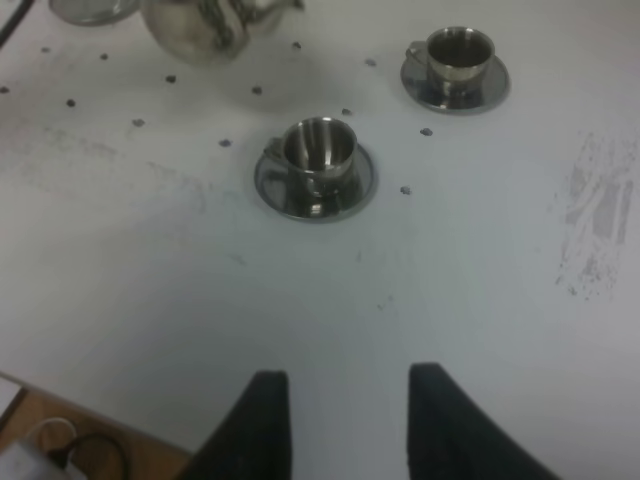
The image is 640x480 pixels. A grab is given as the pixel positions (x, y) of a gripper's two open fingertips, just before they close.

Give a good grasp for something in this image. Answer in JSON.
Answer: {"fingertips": [[402, 54], [496, 79]]}

